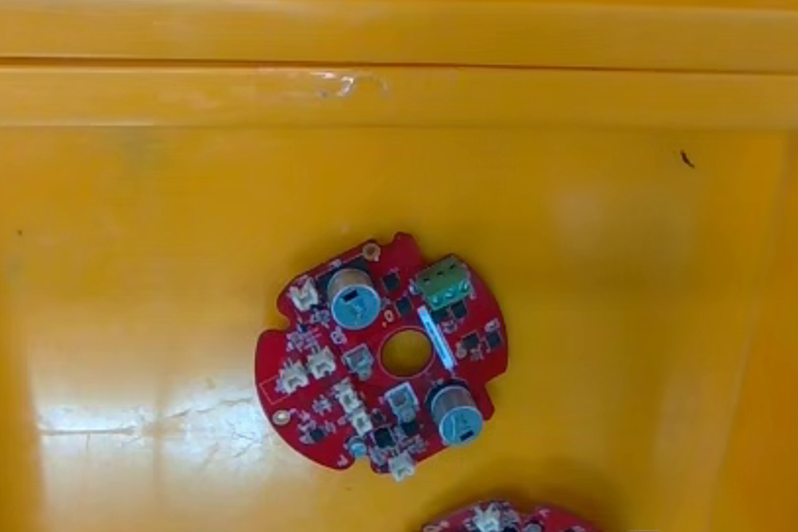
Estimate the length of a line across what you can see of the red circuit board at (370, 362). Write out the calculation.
Physical size ~ 9.1 cm
Opposite edges: (276, 430), (483, 283)
Size in pixels = sqrt((483 - 276)**2 + (430 - 283)**2) = 254 px
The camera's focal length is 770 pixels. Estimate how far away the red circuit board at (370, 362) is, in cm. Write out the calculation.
Depth = focal length * physical size / size in pixels = 770 * 9.1 / 254 = 27.6 cm
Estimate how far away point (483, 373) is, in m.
0.286
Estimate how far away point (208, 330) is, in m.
0.277
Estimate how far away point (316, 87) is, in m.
0.183
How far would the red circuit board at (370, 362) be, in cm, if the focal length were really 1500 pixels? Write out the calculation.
Depth = focal length * physical size / size in pixels = 1500 * 9.1 / 254 = 53.7 cm
